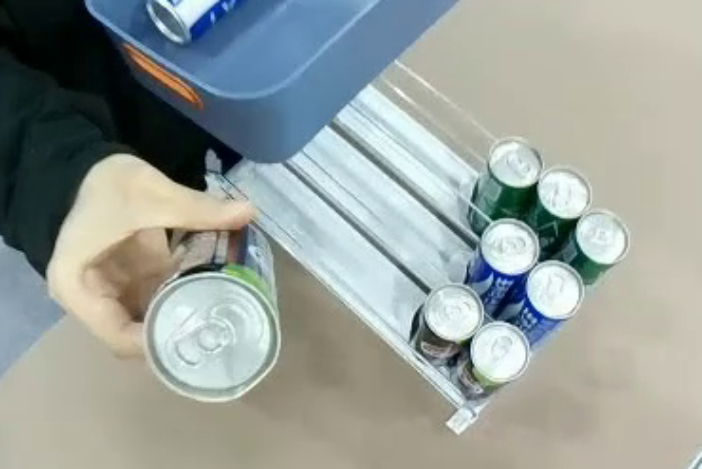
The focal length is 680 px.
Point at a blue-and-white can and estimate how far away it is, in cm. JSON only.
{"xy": [505, 257], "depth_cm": 57.0}
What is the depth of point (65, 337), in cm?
71.8
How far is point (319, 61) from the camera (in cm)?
41.5
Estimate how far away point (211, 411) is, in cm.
68.7
